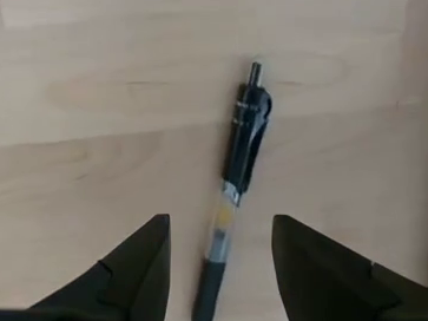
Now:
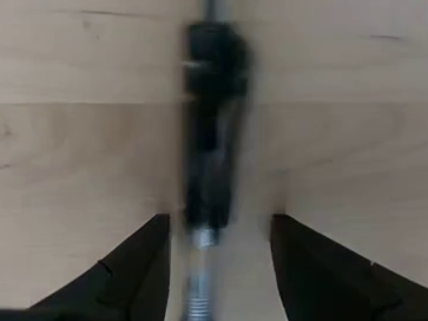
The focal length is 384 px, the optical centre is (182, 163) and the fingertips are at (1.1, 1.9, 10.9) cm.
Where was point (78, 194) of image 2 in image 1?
[128, 189]
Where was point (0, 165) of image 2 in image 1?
[80, 176]
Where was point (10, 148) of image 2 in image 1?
[85, 165]
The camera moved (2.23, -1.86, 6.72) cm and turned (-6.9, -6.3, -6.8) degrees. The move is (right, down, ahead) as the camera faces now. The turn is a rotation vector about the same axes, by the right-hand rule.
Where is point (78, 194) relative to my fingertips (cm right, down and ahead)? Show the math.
Match in image 1: (128, 189)
Lens distortion: small
Corrected for the turn = (128, 189) rotated by (6.9, 6.3, 6.8) degrees = (171, 139)
Disparity in x = 171 − 78 = 93 px
Pixels from centre = 171 − 182 = -11 px
Depth = (focal length × move right − pixels from centre × move ahead) / disparity = (384 × 2.23 − (-11) × 6.72) / 93 = (856.32 − (-73.92)) / 93 = 930.24 / 93 = 10.0 cm
Right of the camera = (x − centre x) × depth / focal length = (78 − 182) × 10.0 / 384 = -2.7 cm
Down from the camera = (y − centre y) × depth / focal length = (194 − 163) × 10.0 / 384 = 0.8 cm
Offset = (right, down, depth) − fingertips = (-2.7, 0.8, 10.0) − (1.1, 1.9, 10.9) = (-3.8, -1.1, -0.9) cm
Between the fingers? maybe
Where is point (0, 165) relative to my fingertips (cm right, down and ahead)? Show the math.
Match in image 1: (80, 176)
Lens distortion: small
Corrected for the turn = (80, 176) rotated by (6.9, 6.3, 6.8) degrees = (126, 120)
Disparity in x = 126 − 0 = 126 px
Pixels from centre = 126 − 182 = -56 px
Depth = (focal length × move right − pixels from centre × move ahead) / disparity = (384 × 2.23 − (-56) × 6.72) / 126 = (856.32 − (-376.32)) / 126 = 1232.64 / 126 = 9.8 cm
Right of the camera = (x − centre x) × depth / focal length = (0 − 182) × 9.8 / 384 = -4.6 cm
Down from the camera = (y − centre y) × depth / focal length = (165 − 163) × 9.8 / 384 = 0.1 cm
Offset = (right, down, depth) − fingertips = (-4.6, 0.1, 9.8) − (1.1, 1.9, 10.9) = (-5.7, -1.8, -1.1) cm
Between the fingers? no
